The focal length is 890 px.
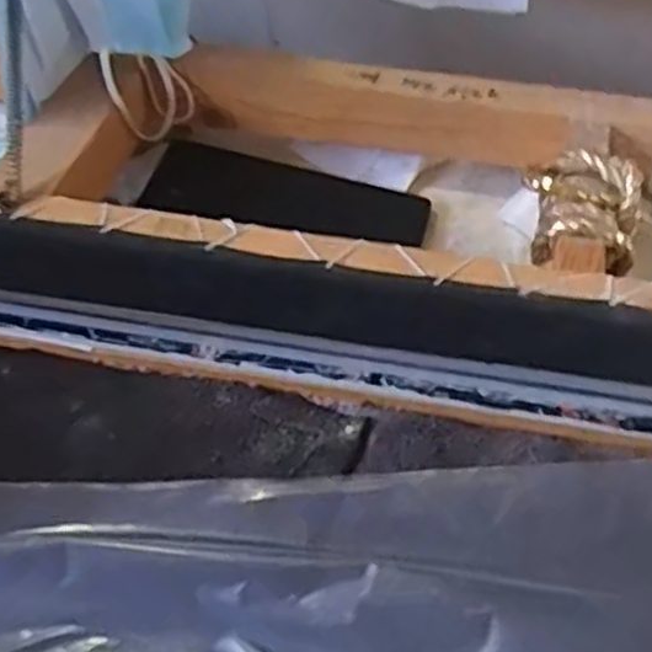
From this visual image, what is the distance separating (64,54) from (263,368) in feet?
0.644

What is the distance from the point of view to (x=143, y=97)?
52.1 cm

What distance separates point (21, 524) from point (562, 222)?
11.33 inches

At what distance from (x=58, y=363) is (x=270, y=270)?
0.449ft

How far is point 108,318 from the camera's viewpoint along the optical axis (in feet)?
1.532

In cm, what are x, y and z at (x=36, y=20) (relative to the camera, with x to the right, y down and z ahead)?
(-14.2, -15.1, 44.8)

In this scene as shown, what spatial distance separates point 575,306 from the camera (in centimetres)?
38.6

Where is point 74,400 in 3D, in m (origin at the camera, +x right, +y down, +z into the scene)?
(-0.124, 0.036, 0.463)

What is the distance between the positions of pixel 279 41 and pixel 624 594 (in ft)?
1.635

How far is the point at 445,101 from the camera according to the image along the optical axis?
0.499m

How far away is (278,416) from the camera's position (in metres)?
0.454

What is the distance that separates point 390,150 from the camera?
530 millimetres

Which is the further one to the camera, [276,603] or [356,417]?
[356,417]

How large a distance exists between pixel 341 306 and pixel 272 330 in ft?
0.156

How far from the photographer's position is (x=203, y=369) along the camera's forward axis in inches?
18.30

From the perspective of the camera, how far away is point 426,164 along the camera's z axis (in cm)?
54.9

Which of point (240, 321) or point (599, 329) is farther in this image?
point (240, 321)

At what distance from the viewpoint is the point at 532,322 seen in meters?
0.397

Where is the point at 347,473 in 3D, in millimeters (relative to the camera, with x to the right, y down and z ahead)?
(11, 70, 431)

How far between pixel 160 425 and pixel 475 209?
0.718 feet

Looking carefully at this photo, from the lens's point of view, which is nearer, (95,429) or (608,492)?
(608,492)
